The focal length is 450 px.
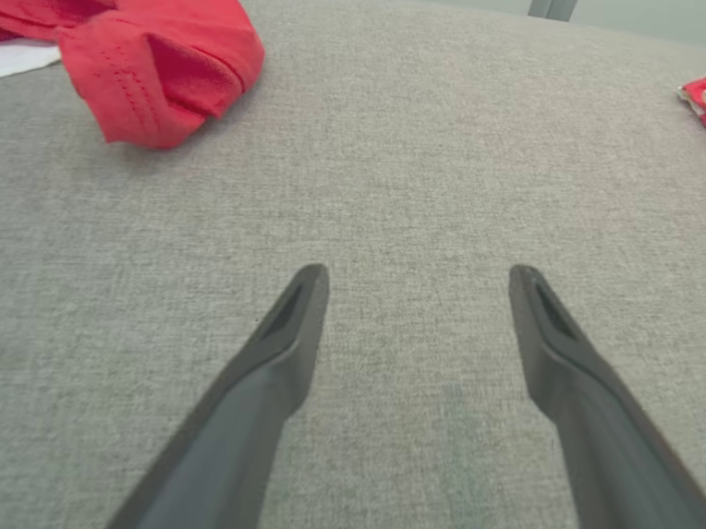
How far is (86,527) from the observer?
0.358 ft

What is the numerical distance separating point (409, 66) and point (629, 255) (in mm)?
155

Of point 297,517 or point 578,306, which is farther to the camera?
point 578,306

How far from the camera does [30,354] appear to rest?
0.431ft

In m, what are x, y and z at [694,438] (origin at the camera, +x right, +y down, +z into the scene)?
(0.106, 0.055, 0.128)

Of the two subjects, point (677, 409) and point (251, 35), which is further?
point (251, 35)

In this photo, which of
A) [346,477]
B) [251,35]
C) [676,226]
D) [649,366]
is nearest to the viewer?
[346,477]

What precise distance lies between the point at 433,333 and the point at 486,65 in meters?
0.19

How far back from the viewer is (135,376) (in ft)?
0.43

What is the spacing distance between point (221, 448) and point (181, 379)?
66 mm

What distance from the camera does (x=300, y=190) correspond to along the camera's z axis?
0.18 meters

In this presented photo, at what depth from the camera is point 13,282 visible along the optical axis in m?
0.14

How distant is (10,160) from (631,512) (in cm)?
21.6

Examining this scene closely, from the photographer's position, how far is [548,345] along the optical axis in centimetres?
7.7

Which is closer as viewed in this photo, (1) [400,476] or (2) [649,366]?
(1) [400,476]

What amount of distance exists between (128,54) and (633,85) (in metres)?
0.28

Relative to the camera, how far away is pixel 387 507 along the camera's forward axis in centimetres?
11.5

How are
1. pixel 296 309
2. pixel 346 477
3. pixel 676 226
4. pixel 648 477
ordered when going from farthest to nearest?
pixel 676 226, pixel 346 477, pixel 296 309, pixel 648 477

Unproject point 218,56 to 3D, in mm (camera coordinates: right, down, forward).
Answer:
(-51, -80, 177)

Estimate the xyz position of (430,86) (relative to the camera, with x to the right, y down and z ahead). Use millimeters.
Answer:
(41, -95, 235)

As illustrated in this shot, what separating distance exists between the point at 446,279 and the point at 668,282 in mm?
90

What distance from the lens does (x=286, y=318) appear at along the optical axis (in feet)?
0.30

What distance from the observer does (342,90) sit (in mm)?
225
